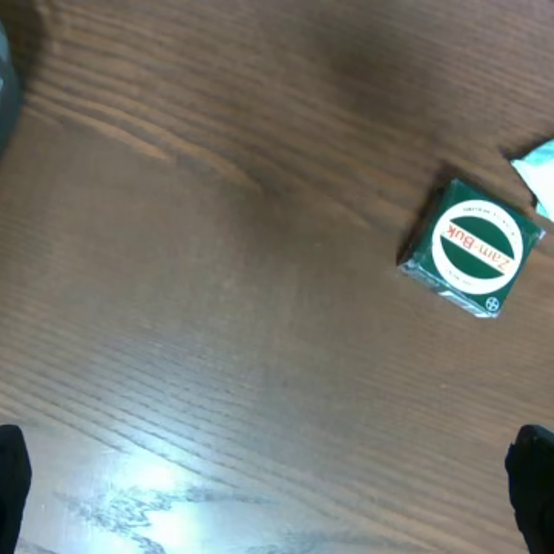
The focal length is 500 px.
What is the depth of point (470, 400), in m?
0.316
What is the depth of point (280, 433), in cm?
30.9
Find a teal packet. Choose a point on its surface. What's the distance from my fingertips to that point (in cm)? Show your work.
Where the fingertips would meet: pixel (258, 455), depth ≈ 9.5 cm
Teal packet: pixel (467, 256), depth ≈ 29.6 cm
Ahead = object depth - fingertip depth = 29.6 - 9.5 = 20.1 cm
Right of the fingertips ≈ 12.1 cm
Down from the fingertips ≈ -4.7 cm
Total distance = sqrt(ahead^2 + right^2 + down^2) = sqrt(20.1^2 + 12.1^2 + (-4.7)^2) = 23.9 cm
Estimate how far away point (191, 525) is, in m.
0.302
